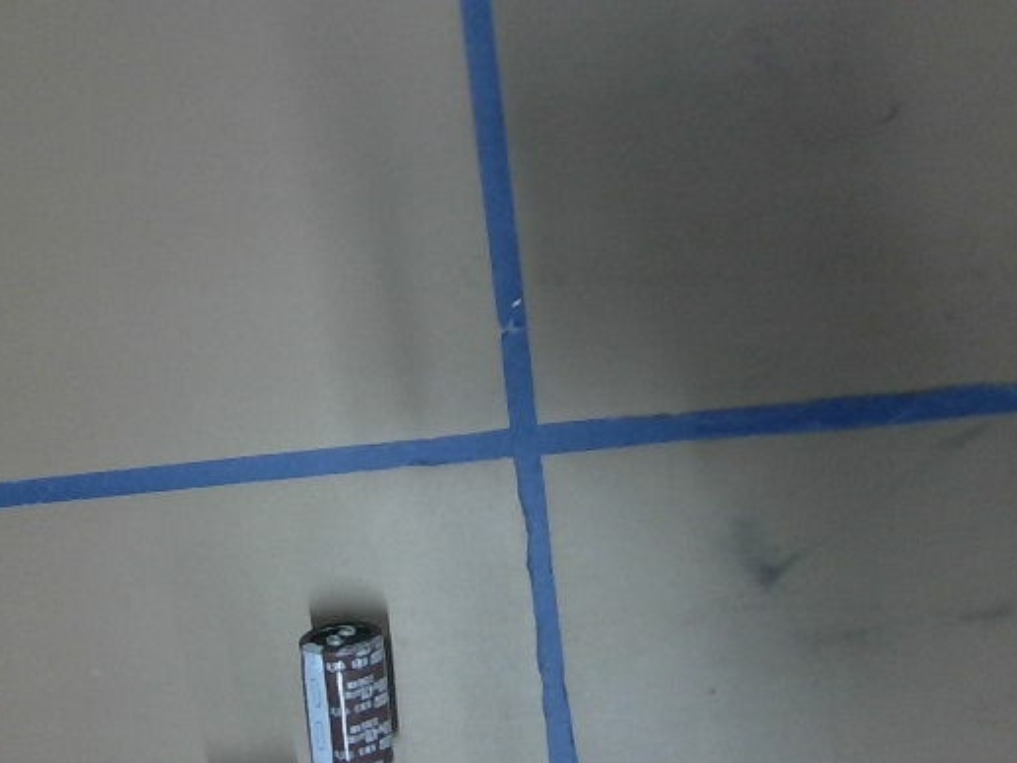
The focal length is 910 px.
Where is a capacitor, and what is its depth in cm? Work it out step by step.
Location: (349, 701)
Edge pixels: (302, 699), (395, 692)
Span in the image = sqrt((395 - 302)^2 + (699 - 692)^2) = 93 px
True span ≈ 3.3 cm
Distance from the camera = focal length * true span / span in the image = 910 * 3.3 / 93 = 32.3 cm
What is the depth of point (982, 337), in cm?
30.1
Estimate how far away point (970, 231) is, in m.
0.296
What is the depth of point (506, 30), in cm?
30.1
